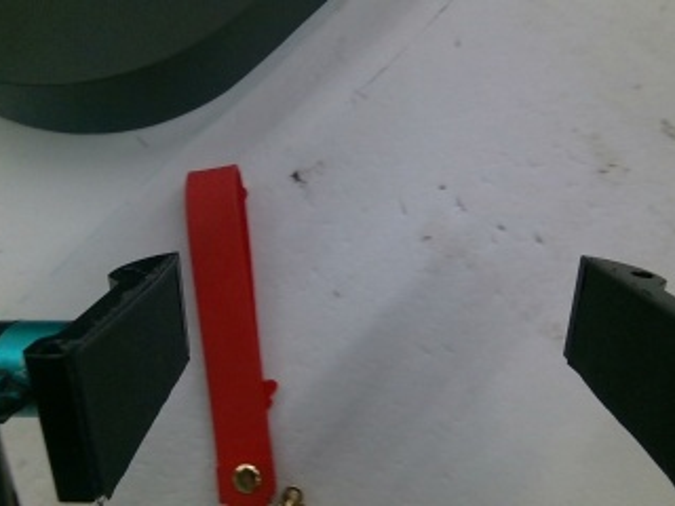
Which is closer: the spot at 110,49, the spot at 190,49? Answer in a sentence.
It's the spot at 190,49.
What's the depth to the spot at 475,462? Tell me briefly.
0.144 meters or so.
Tell me how far into the scene the spot at 296,192 sits, measured from the camera. Answer in a sentence.
The spot at 296,192 sits about 0.162 meters away.
What's the distance to the spot at 614,448 from the camera position? Tell me briefly.
Approximately 0.149 meters.
What's the distance to the spot at 43,163 from the camera position? Answer in a sentence.
It's roughly 0.159 meters from the lens.
Looking at this photo, what's the depth of the spot at 165,182? Tell me briefly.
0.160 meters, roughly.
